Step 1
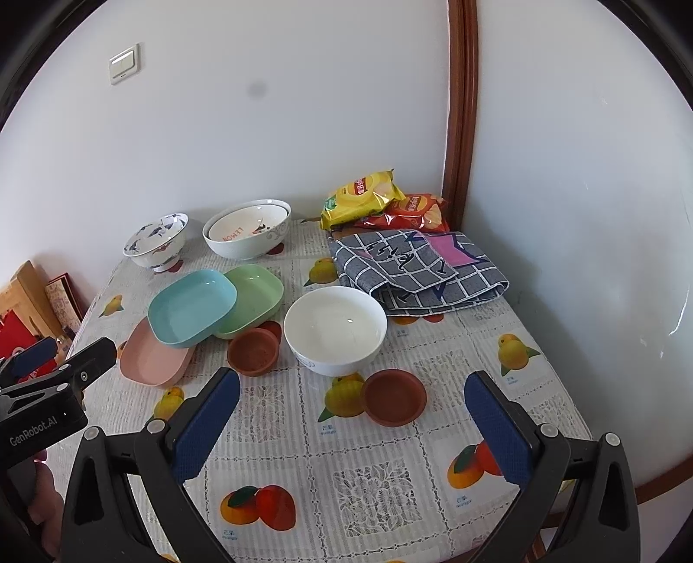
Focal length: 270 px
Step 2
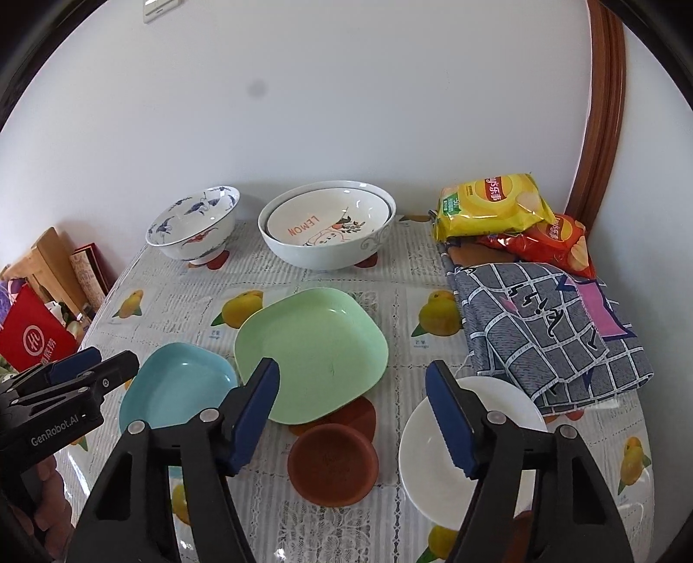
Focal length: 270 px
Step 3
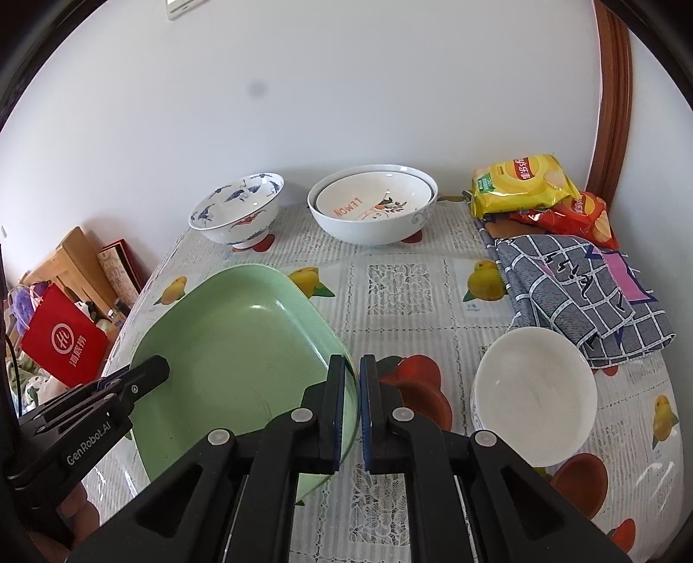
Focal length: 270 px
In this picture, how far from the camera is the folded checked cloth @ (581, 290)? Approx. 24.6 cm
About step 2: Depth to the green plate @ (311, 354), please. Approx. 28.1 cm
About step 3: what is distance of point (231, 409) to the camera Approx. 14.9 cm
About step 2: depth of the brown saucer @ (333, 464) Approx. 19.1 cm
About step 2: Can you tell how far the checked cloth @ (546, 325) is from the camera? Approx. 24.9 cm
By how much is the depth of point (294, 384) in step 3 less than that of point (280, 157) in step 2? 25.9 cm
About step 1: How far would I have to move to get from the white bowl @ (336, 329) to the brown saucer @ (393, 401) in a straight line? Approx. 13.0 cm
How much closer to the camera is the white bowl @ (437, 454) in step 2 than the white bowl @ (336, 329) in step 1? 18.3 cm
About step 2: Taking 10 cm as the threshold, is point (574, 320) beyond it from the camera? Yep
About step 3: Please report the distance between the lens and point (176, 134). Approx. 40.0 cm
